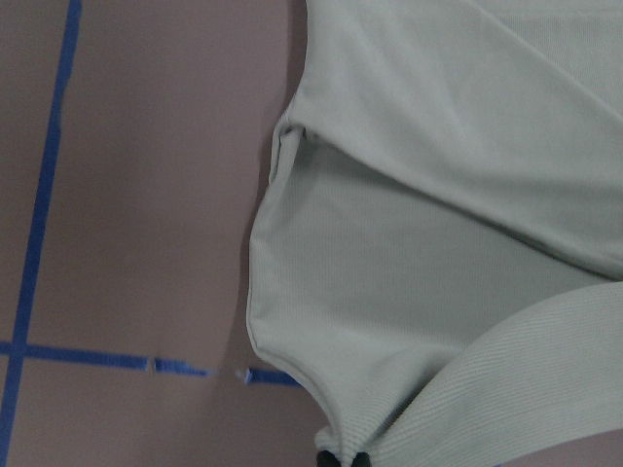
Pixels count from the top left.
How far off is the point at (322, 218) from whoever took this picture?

0.368 metres

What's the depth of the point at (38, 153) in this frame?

0.332 metres

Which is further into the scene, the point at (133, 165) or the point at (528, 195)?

the point at (528, 195)

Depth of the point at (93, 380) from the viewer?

0.337 metres

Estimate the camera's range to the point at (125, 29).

0.344 metres

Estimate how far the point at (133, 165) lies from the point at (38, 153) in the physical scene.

0.067 metres

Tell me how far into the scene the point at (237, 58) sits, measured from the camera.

0.358 metres

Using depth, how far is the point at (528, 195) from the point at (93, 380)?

0.388 metres

